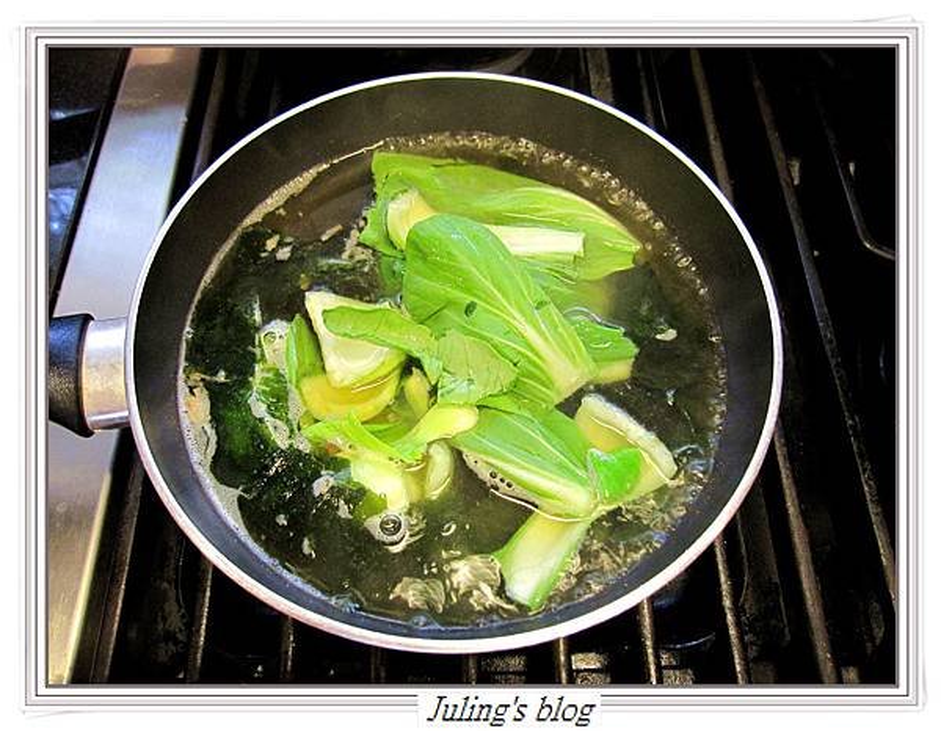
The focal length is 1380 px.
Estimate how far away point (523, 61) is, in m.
0.714
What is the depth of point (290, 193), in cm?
63.5
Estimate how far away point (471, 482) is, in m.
0.554
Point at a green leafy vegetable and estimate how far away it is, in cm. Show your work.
Location: (497, 206)
Edges: (375, 178), (639, 243)
Size in pixels = √((639 - 375)² + (243 - 178)²) = 272 px
Real size ≈ 12.2 cm
Depth = focal length × real size / size in pixels = 1380 × 12.2 / 272 = 61.9 cm
